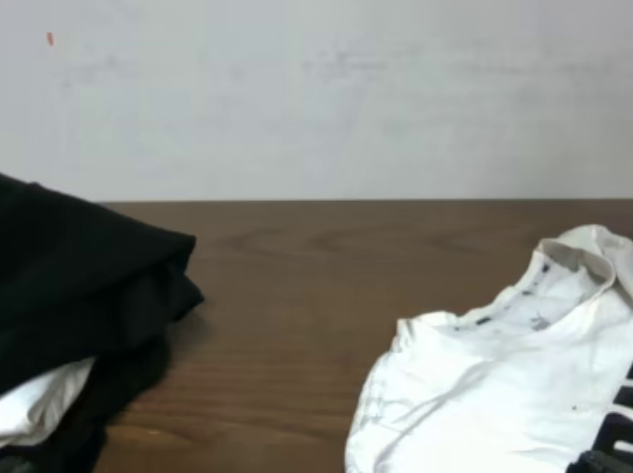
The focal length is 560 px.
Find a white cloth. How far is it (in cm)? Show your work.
Pixel: (16, 420)
Opposite edges: (1, 395), (23, 444)
Span in the image = sqrt((23 - 1)^2 + (444 - 395)^2) = 54 px
Physical span: about 2.4 cm
Depth = focal length * physical span / span in the image = 560 * 2.4 / 54 = 24.9 cm
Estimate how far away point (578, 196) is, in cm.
62.5
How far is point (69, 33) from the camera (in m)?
0.533
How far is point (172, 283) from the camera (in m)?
0.350
